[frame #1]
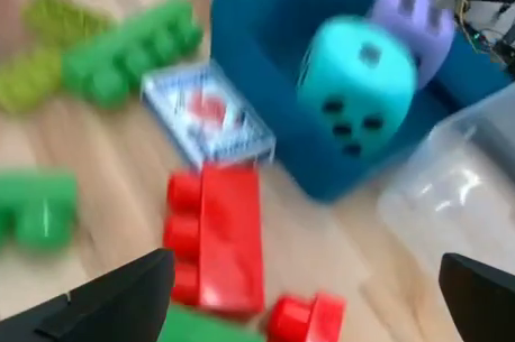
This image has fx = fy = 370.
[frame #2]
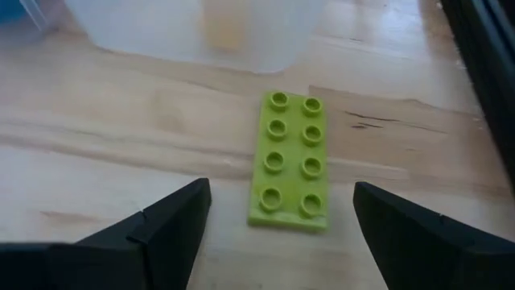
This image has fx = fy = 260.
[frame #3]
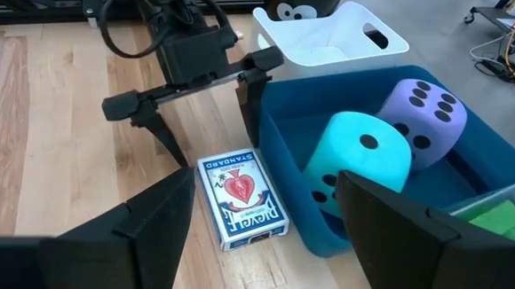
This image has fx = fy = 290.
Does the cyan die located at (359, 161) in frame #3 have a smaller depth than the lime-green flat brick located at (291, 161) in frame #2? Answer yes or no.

no

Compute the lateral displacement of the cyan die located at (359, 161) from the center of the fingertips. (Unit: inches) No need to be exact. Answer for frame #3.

right 4

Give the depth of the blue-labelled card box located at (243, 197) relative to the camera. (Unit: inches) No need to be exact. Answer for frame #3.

11

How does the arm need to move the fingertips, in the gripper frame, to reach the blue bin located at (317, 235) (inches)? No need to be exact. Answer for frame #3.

right 2, then down 4, then forward 4

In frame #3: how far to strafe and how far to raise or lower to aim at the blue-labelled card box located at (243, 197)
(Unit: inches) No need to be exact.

left 0, then down 4

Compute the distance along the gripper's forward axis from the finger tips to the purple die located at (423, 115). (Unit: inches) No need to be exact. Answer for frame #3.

8

